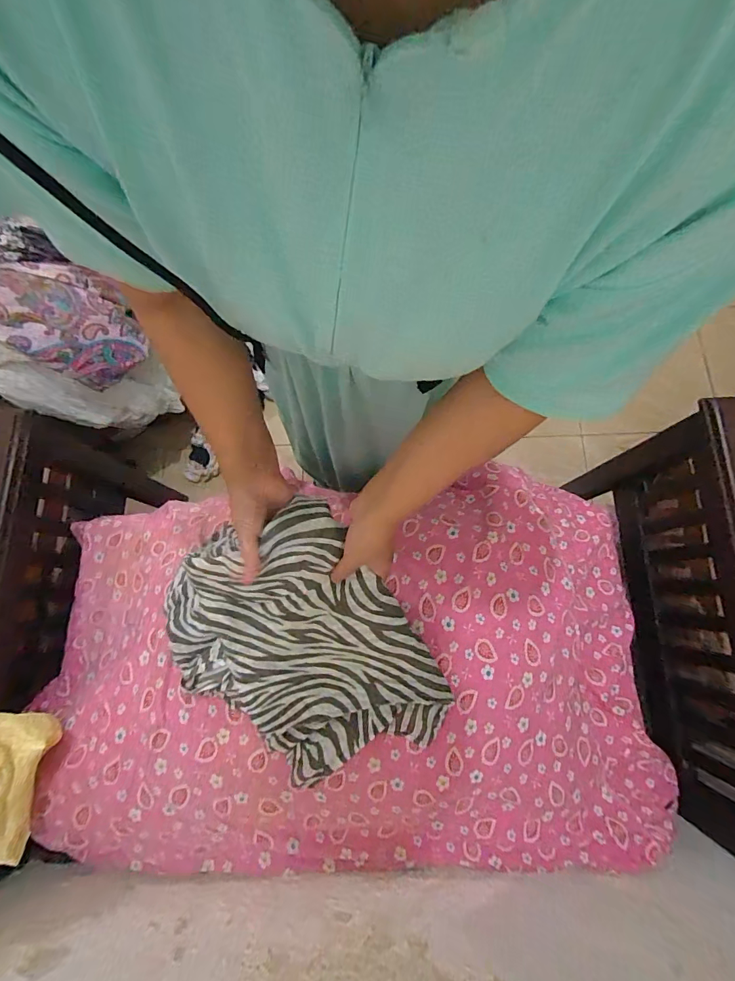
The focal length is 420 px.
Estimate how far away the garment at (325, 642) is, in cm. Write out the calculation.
Endpoints: (214, 534), (365, 746)
Physical size ≈ 29.8 cm
Size in the image = sqrt((365 - 214)^2 + (746 - 534)^2) = 260 px
Depth = focal length * physical size / size in the image = 420 * 29.8 / 260 = 48.1 cm
